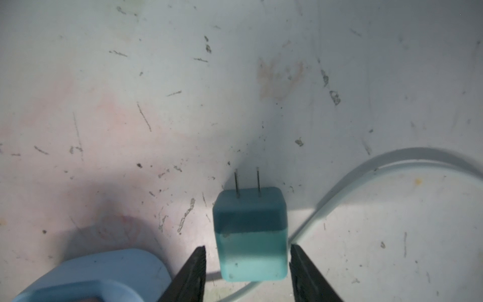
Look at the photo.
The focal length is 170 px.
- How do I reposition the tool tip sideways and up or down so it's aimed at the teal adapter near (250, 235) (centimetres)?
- 0.3 cm right, 0.9 cm up
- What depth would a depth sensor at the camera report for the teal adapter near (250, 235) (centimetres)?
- around 9.4 cm
